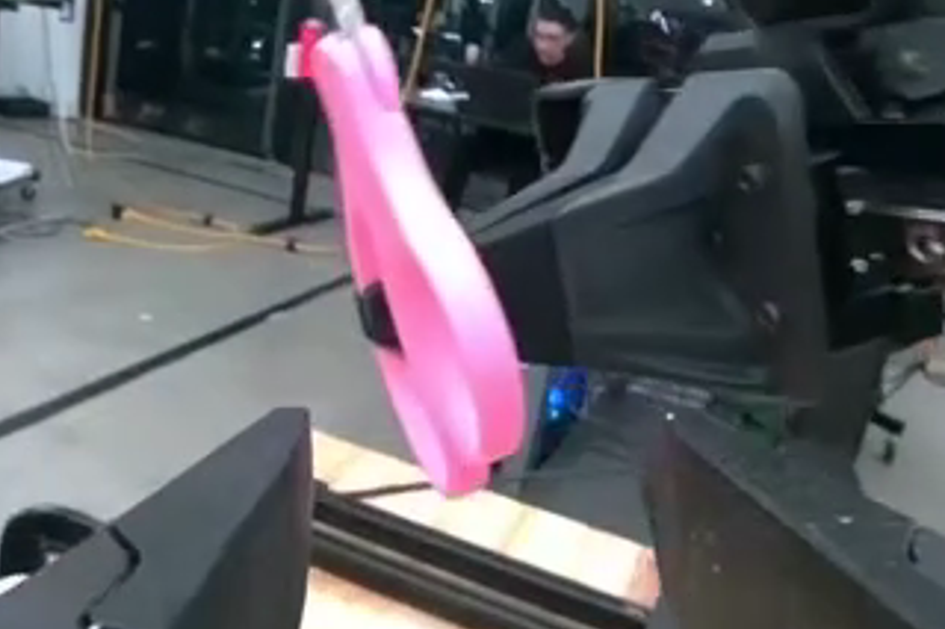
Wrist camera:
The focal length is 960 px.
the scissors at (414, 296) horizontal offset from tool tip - left: 0.9 centimetres
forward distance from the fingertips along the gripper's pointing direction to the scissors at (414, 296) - 3.5 centimetres
